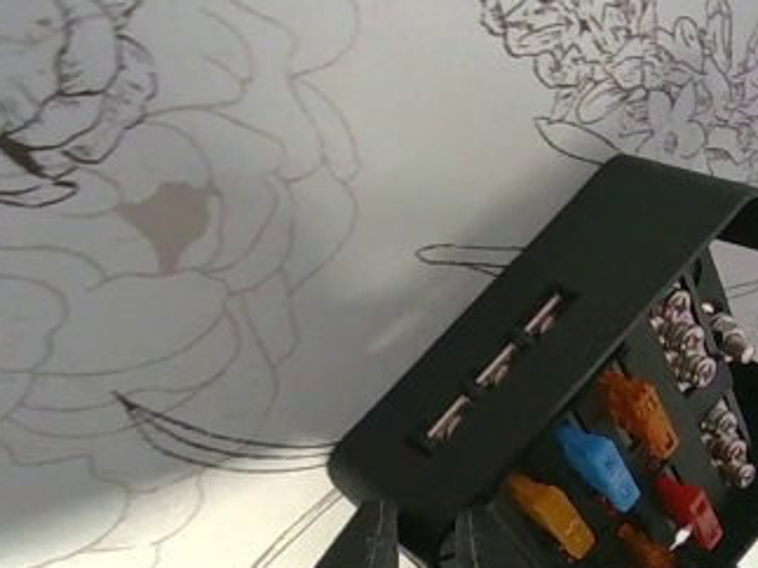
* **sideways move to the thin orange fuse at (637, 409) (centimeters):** right 4
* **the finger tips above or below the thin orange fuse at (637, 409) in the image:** below
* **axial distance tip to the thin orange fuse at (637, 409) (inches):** 1
